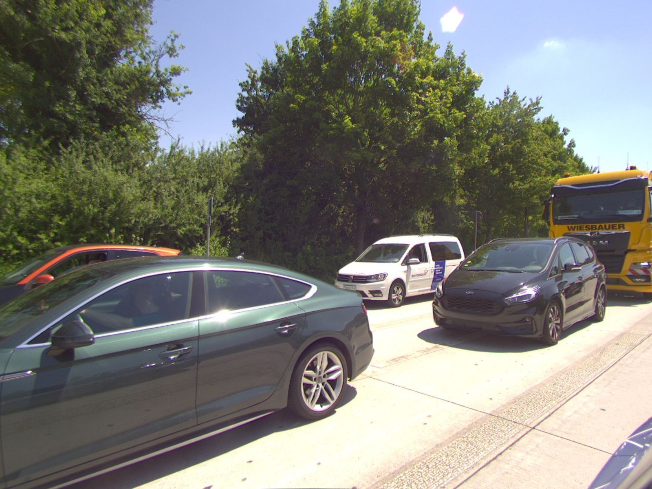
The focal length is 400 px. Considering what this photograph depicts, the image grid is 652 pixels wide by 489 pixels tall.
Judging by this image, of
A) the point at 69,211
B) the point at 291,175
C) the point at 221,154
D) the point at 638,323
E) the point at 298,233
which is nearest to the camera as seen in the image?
the point at 638,323

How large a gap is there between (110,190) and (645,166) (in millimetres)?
14597

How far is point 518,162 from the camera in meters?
25.5

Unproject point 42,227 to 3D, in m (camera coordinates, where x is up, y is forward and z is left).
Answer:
(0.45, 10.63, 7.63)

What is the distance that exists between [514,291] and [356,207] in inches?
508

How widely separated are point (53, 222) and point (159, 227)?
300 cm

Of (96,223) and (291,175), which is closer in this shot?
(96,223)

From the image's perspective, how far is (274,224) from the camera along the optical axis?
52.2ft

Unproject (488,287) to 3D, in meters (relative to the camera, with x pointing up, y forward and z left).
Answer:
(-0.63, 6.15, -2.43)

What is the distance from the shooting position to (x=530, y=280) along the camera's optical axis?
20.1 ft

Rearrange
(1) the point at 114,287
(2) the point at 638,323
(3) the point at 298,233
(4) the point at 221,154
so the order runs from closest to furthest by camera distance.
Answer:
(1) the point at 114,287 → (2) the point at 638,323 → (4) the point at 221,154 → (3) the point at 298,233

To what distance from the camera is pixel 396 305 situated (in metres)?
10.1

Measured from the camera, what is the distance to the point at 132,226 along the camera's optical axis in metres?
12.0

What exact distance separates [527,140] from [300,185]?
16.1 meters

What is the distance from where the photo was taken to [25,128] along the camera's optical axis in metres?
12.2

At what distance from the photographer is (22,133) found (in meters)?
13.2

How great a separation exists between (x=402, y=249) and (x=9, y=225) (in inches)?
424

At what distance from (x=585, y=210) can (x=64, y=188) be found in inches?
598

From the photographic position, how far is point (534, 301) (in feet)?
19.8

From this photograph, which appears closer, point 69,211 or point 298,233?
point 69,211

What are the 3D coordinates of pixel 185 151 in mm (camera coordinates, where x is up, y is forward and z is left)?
(3245, 14527, 5134)

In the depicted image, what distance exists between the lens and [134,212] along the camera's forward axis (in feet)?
40.5
